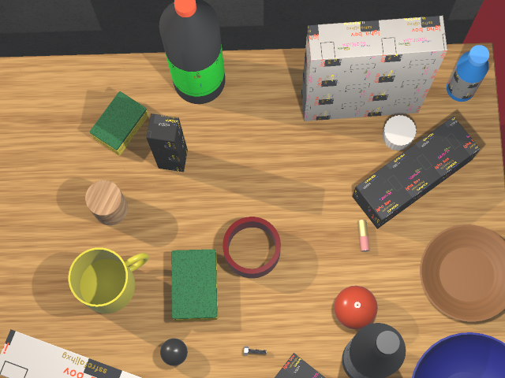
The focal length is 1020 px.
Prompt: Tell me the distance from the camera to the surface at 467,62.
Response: ~1.58 m.

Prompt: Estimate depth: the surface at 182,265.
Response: ~1.62 m.

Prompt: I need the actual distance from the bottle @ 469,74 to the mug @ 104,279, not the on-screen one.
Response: ~0.66 m.

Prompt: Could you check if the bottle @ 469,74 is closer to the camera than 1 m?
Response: No.

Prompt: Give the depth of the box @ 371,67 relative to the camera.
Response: ~1.47 m.

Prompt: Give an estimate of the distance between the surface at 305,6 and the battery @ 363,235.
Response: ~0.46 m.

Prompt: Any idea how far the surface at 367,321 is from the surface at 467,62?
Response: ~0.43 m.

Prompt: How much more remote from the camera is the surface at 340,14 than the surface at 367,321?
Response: ~0.31 m.

